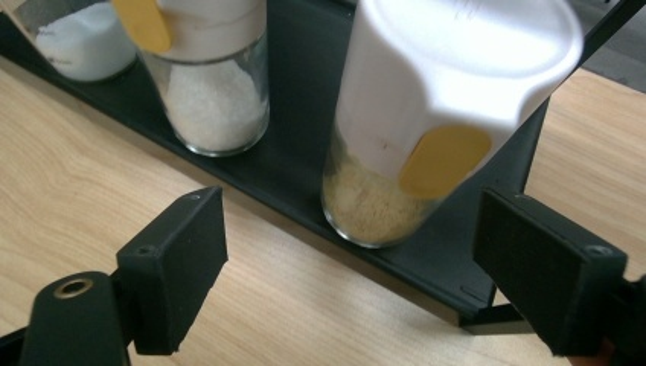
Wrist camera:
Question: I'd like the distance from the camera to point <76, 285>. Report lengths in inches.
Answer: Its depth is about 2.4 inches.

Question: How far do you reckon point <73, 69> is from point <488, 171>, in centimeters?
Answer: They're about 27.8 centimeters apart.

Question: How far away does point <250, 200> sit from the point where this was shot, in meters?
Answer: Its depth is about 0.209 meters.

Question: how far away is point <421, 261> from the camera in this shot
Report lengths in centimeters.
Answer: The camera is 18.7 centimeters from point <421, 261>.

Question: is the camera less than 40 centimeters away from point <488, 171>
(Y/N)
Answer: Y

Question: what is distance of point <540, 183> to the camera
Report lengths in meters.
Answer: Somewhere near 0.232 meters.

